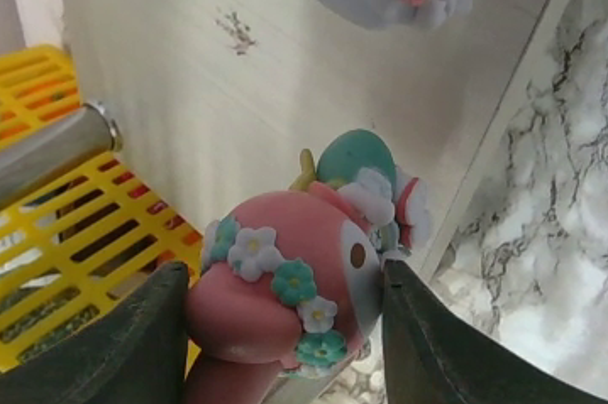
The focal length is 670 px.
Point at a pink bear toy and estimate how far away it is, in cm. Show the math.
Location: (285, 300)
Edges: (205, 240), (303, 375)
Apparent size = sqrt((303 - 205)^2 + (375 - 240)^2) = 167 px
Physical size ≈ 3.6 cm
Depth = focal length * physical size / apparent size = 670 * 3.6 / 167 = 14.4 cm
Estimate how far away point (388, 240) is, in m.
0.15
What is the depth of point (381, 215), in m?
0.15
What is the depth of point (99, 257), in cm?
33.5
